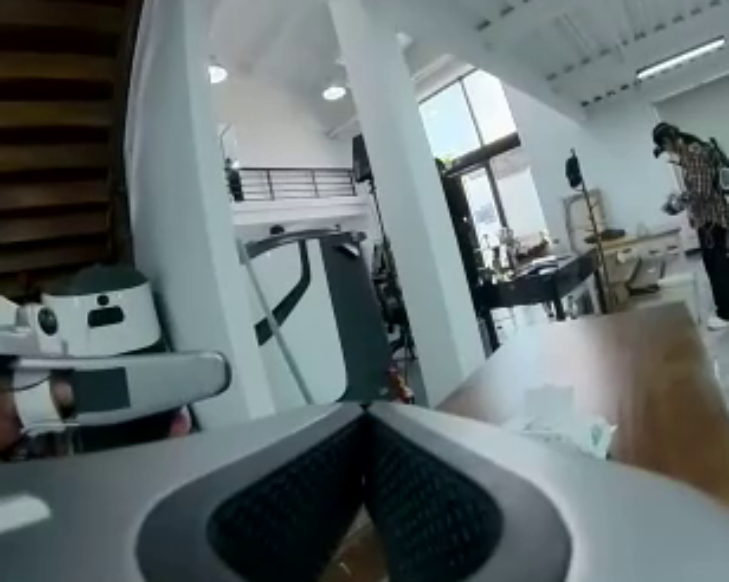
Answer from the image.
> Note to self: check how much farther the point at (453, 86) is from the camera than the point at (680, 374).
about 619 centimetres
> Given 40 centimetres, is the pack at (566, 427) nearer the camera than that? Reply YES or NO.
NO
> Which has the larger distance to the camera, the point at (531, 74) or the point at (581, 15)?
the point at (531, 74)
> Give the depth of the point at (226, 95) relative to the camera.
about 633 centimetres
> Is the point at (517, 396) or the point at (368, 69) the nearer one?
the point at (517, 396)
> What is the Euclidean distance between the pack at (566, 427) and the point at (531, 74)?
about 427 centimetres
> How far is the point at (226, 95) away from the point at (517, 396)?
about 765 centimetres
